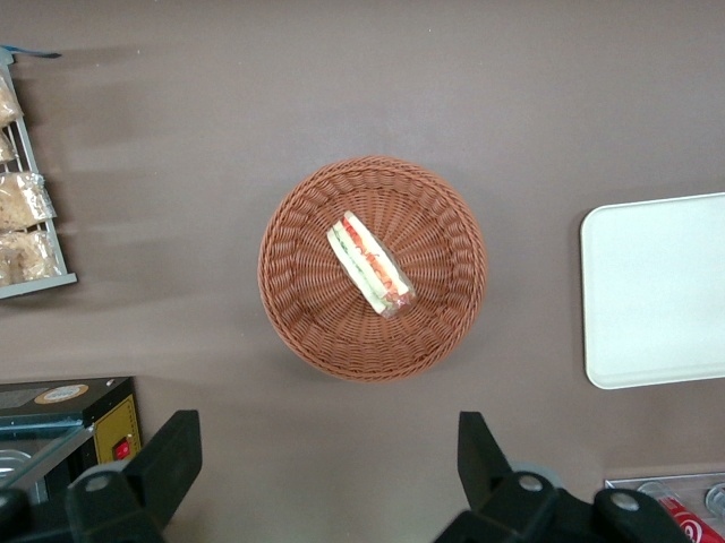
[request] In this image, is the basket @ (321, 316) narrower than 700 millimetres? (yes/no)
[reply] Yes
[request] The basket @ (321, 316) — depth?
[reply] I'd estimate 618 millimetres.
